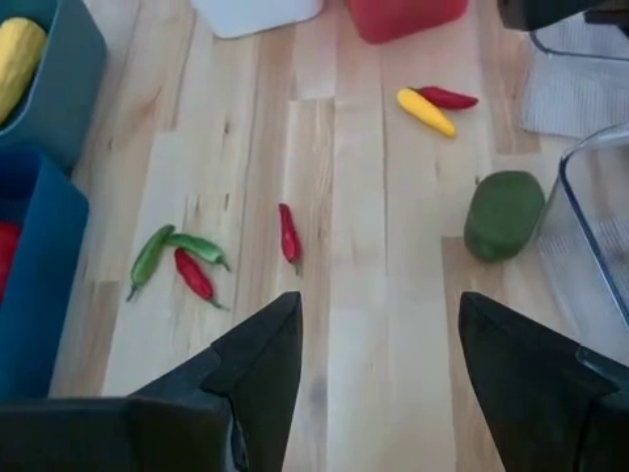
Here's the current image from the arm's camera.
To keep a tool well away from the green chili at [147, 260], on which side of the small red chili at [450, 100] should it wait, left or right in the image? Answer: right
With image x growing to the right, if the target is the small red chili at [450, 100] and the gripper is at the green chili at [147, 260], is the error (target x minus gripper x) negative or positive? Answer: positive
